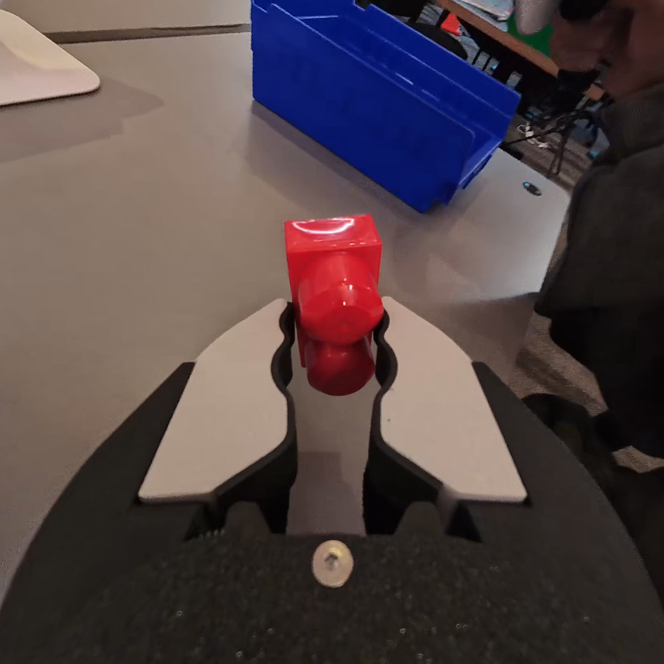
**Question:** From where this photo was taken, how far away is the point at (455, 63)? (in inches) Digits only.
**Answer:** 17.6

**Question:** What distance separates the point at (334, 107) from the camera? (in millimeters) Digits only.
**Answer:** 372

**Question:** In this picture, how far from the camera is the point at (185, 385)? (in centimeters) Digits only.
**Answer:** 8.6

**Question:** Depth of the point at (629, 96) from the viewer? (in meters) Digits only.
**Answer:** 0.249

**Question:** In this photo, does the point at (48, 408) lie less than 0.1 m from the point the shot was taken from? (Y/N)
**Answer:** N

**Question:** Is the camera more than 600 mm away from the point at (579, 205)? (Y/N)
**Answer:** N

